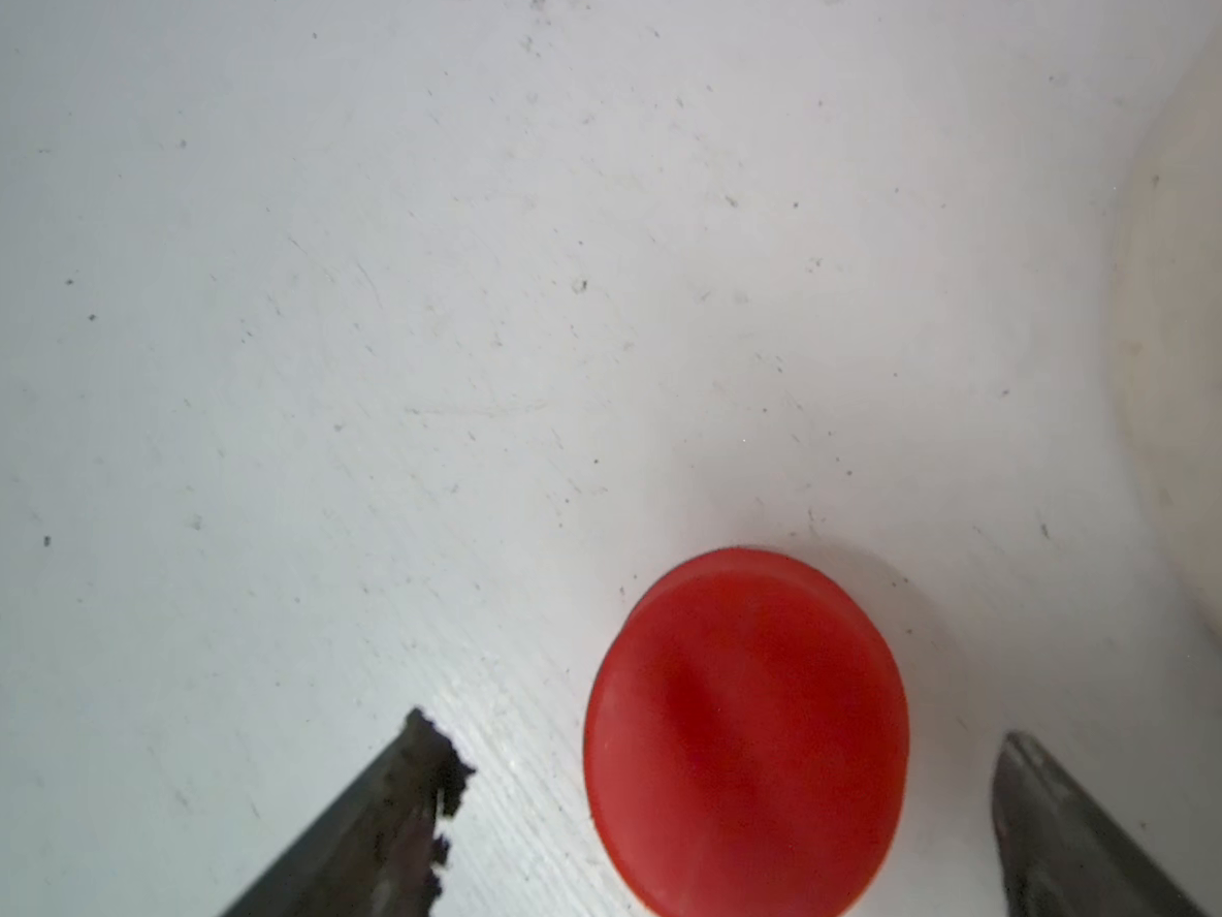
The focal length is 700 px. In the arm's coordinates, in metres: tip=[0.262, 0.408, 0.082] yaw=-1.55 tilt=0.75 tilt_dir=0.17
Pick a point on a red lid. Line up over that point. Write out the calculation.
Red lid: pixel (748, 714)
Spot straight below the gripper: (742, 719)
Gap right in the picture ≈ 0.002 m
Gap up in the picture ≈ 0.001 m
Picture right, in the arm's axes = (cos(yaw), sin(yaw)) = (cos(-1.55), sin(-1.55)) = (0.021, -1.000)
Picture up, in the arm's axes = (-sin(yaw), cos(yaw)) = (1.000, 0.021)
Move = gap right · picture right + gap up · picture up = 0.002 · (0.021, -1.000) + 0.001 · (1.000, 0.021) = (0.001, -0.002) m
New position = tip + move = (0.262, 0.408) + (0.001, -0.002) = (0.263, 0.406) m
Distance to move = √(0.001² + (-0.002)²) = 0.002 m
Lined up to begin with (within 0.02 m)? 0.002 < 0.02, so yes
